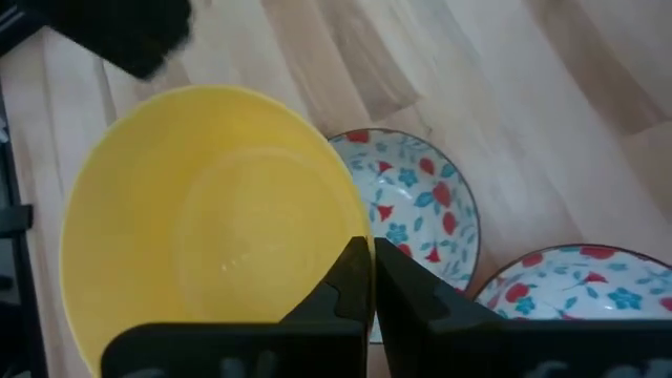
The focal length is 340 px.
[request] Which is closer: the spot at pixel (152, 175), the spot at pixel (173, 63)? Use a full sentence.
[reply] Between the spot at pixel (152, 175) and the spot at pixel (173, 63), the one closer to the camera is the spot at pixel (152, 175).
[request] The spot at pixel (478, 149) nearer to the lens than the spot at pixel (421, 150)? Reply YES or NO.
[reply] NO
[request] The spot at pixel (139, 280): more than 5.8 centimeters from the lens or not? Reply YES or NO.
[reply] YES
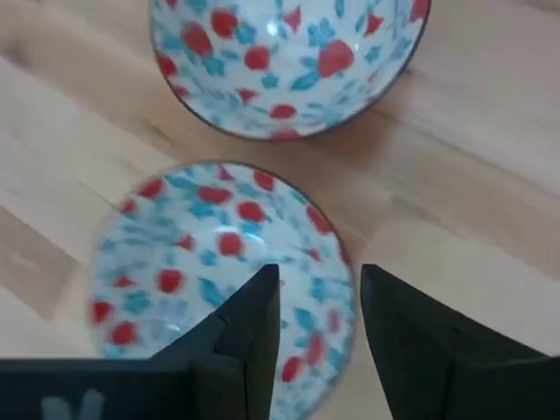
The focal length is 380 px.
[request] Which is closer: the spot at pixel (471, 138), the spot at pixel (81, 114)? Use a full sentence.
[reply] Between the spot at pixel (471, 138) and the spot at pixel (81, 114), the one closer to the camera is the spot at pixel (471, 138).
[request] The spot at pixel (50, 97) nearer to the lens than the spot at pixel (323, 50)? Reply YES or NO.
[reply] NO
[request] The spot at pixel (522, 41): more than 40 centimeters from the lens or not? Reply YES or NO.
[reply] NO
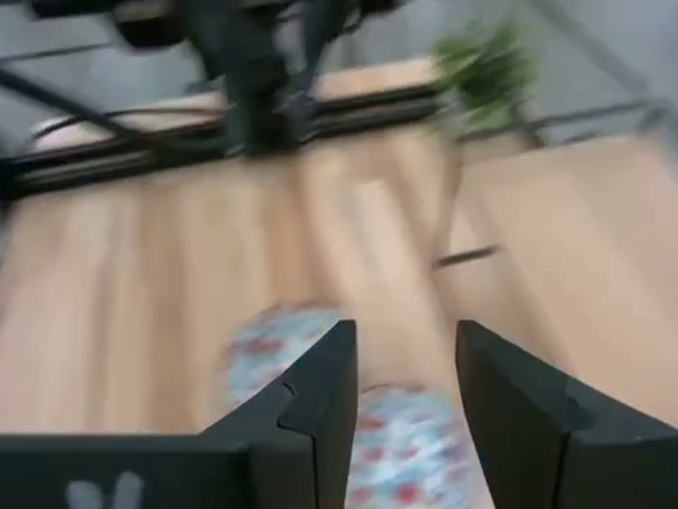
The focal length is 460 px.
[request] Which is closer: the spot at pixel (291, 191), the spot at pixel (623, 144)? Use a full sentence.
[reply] Between the spot at pixel (291, 191) and the spot at pixel (623, 144), the one closer to the camera is the spot at pixel (623, 144).
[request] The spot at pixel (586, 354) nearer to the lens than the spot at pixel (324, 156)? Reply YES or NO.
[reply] YES
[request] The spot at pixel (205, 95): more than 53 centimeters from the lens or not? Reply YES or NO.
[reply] YES
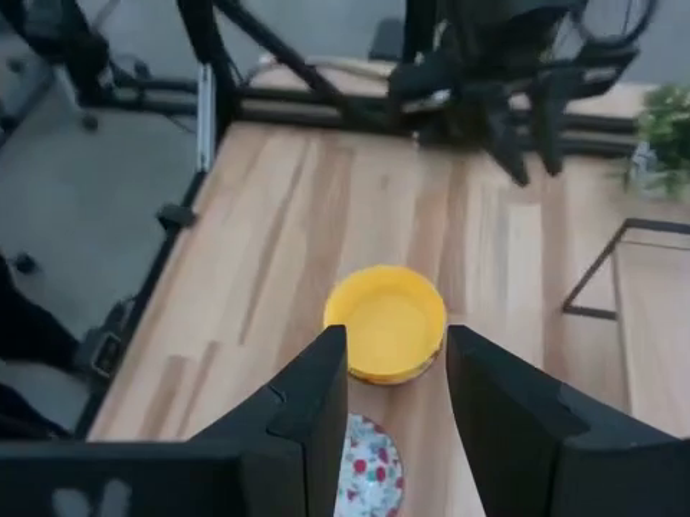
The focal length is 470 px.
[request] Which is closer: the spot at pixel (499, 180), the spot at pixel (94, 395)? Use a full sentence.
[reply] Between the spot at pixel (499, 180) and the spot at pixel (94, 395), the one closer to the camera is the spot at pixel (94, 395).
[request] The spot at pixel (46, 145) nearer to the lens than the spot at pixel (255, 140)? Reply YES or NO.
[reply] NO
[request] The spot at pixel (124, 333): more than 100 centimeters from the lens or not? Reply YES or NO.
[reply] NO
